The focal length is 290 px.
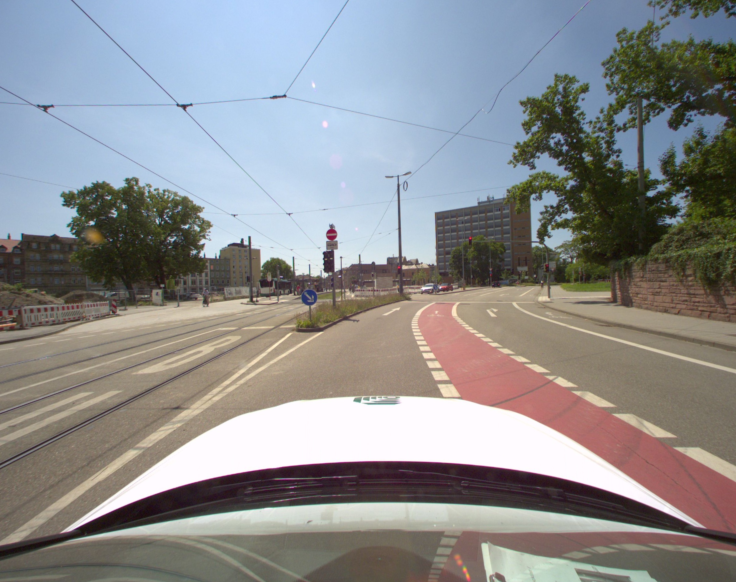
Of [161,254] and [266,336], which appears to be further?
[161,254]

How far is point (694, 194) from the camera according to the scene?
15.7 metres

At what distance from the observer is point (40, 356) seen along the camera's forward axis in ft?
24.1

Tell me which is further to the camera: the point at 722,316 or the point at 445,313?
the point at 445,313

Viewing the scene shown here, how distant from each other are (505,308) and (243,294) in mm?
46649

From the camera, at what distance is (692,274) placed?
1020 centimetres

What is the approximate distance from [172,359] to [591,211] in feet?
81.0

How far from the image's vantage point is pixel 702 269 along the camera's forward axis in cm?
964

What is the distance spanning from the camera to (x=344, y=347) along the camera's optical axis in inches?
284

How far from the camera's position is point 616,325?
33.7 ft

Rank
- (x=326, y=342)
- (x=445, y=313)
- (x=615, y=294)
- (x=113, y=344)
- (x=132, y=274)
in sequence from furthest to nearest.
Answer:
(x=132, y=274) > (x=615, y=294) > (x=445, y=313) > (x=113, y=344) > (x=326, y=342)

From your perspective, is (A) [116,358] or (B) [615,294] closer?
(A) [116,358]

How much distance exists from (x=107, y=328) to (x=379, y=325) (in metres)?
13.4

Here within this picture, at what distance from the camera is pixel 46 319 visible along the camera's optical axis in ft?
51.3

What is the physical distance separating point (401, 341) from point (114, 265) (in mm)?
55978

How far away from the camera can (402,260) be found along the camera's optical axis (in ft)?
90.9

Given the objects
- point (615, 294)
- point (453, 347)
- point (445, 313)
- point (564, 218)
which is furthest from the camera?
point (564, 218)

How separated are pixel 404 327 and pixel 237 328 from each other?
6.68 m

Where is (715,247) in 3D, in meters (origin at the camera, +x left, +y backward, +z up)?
(-11.64, -9.30, 1.42)

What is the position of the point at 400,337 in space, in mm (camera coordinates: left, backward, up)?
(-963, -8483, -1368)

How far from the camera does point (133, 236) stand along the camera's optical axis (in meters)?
47.4

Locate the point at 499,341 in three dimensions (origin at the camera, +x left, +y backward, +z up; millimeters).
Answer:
(-3577, -7705, -1353)

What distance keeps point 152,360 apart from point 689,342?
1324cm
